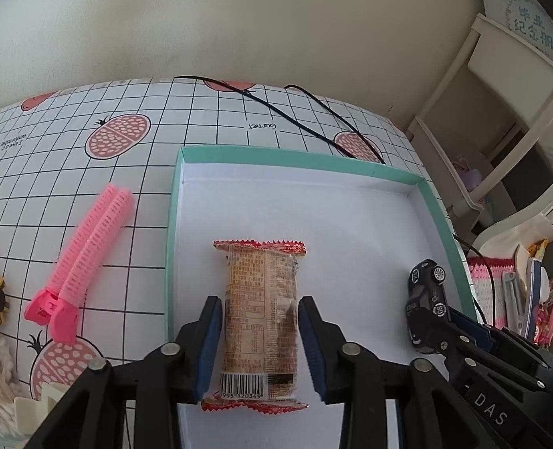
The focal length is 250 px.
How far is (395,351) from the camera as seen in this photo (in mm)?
147

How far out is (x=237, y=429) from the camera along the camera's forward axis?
99 mm

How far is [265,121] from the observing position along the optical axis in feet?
0.809

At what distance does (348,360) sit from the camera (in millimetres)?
70

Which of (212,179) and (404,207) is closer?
(212,179)

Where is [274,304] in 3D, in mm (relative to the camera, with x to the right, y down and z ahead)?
(-1, 40, 119)

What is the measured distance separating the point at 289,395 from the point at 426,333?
0.108m

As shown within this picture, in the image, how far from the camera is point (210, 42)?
28.1cm

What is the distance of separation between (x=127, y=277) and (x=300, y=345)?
114 mm

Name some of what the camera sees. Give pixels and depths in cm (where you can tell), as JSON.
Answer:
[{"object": "cream shelf", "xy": [500, 105]}, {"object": "pink hair roller clip", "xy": [87, 258], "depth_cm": 10.9}, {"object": "teal-rimmed box", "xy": [299, 160], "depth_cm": 18.6}, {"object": "orange snack packet", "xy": [261, 286], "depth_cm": 12.3}]

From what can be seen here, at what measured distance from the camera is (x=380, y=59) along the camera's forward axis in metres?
0.318

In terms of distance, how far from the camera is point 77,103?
0.200 m

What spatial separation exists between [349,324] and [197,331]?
0.106 metres

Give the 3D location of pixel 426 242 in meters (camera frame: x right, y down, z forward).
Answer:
(0.149, 0.016, 0.212)

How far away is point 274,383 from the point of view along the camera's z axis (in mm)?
96

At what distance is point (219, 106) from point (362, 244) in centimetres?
20.3

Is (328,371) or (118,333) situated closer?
(328,371)

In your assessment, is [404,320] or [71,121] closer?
[404,320]
